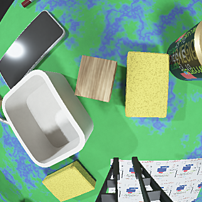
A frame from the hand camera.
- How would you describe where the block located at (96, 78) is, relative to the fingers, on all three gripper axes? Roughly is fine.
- left: 1 inch, up: 4 inches, forward: 2 inches
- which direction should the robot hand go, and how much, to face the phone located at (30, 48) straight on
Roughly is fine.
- left: 7 inches, up: 6 inches
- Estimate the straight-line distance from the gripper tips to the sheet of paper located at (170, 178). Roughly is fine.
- approximately 7 inches
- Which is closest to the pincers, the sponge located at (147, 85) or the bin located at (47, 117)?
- the sponge
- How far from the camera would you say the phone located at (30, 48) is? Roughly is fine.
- approximately 9 inches
